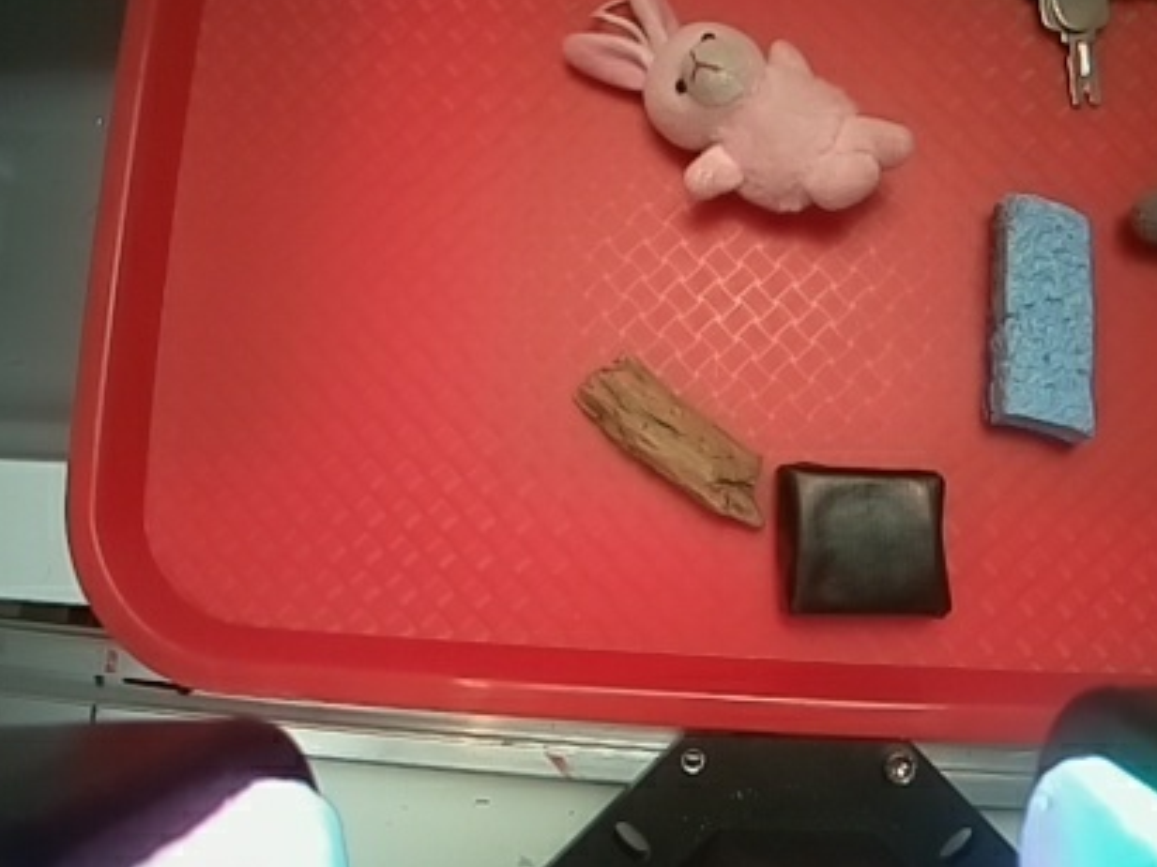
How long is the blue sponge at (1042, 336) at its longest point? (Unit: cm) Leave out the unit. Answer: 6.8
How wide is the blue sponge at (1042, 336) where the fingers would close on it? (Unit: cm) Leave out the unit. Answer: 2.9
The red tray at (384, 229) and the blue sponge at (1042, 336): distance? (Unit: cm) Leave out the unit. Answer: 20.5
